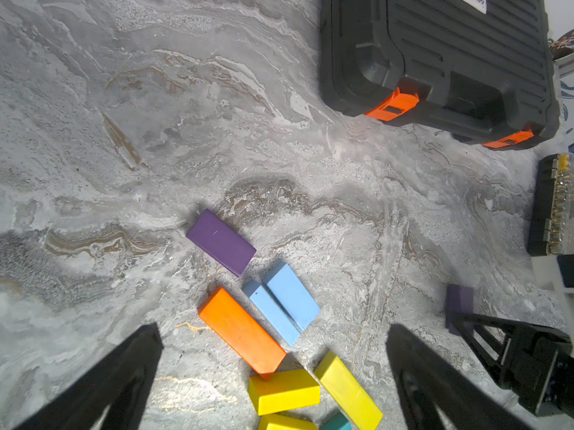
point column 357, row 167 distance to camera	31 cm
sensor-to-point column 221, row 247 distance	21 cm
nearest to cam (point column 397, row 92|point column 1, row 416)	Point column 1, row 416
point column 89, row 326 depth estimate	18 cm
